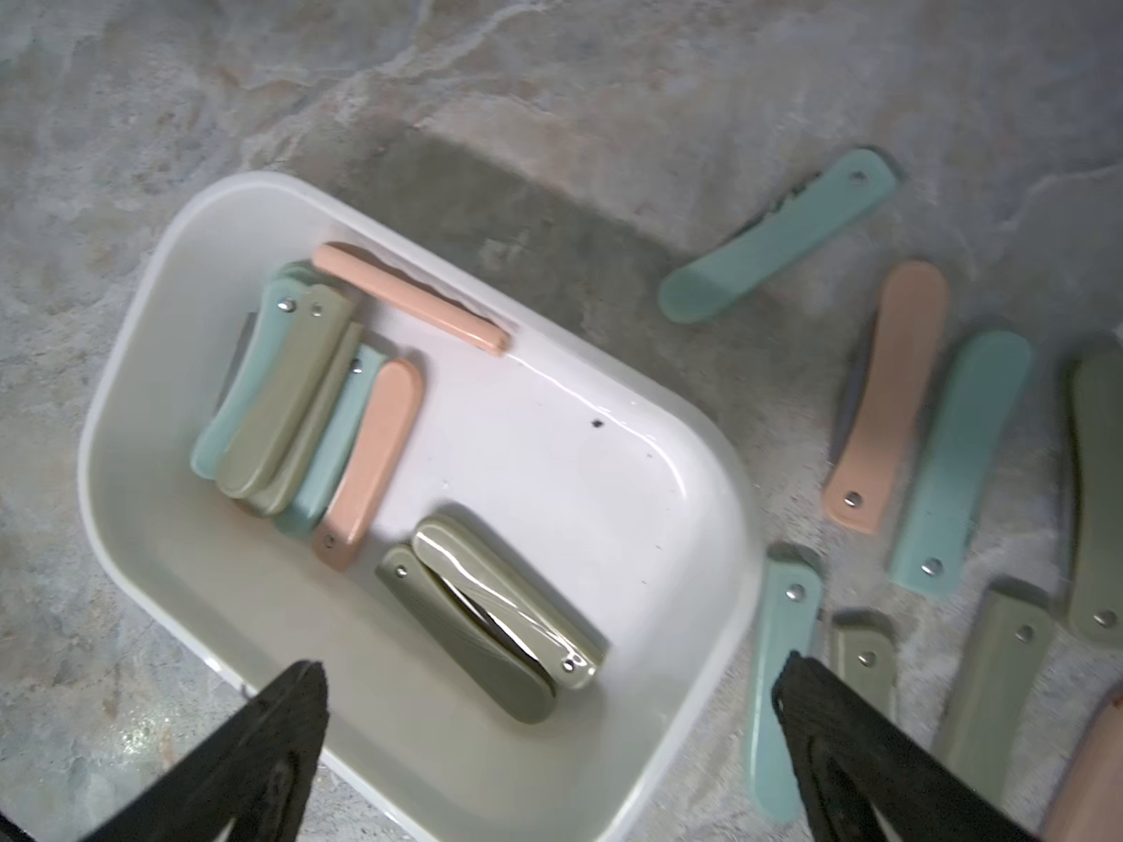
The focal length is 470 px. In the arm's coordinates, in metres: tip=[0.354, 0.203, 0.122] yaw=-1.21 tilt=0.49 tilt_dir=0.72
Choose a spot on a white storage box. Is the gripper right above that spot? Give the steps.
White storage box: pixel (618, 501)
Where the gripper would land: (593, 537)
Offset right in the picture ~ 0.011 m
Offset up in the picture ~ 0.016 m
Picture right, in the arm's axes = (cos(yaw), sin(yaw)) = (cos(-1.21), sin(-1.21)) = (0.353, -0.936)
Picture up, in the arm's axes = (-sin(yaw), cos(yaw)) = (0.936, 0.353)
Move = offset right * picture right + offset up * picture up = 0.011 * (0.353, -0.936) + 0.016 * (0.936, 0.353) = (0.019, -0.005) m
Goal = tip + move = (0.354, 0.203) + (0.019, -0.005) = (0.373, 0.198) m
Length of the move = sqrt(0.019**2 + (-0.005)**2) = 0.01965 m
Lined up (within 0.02 m)? 0.01965 < 0.02, so yes
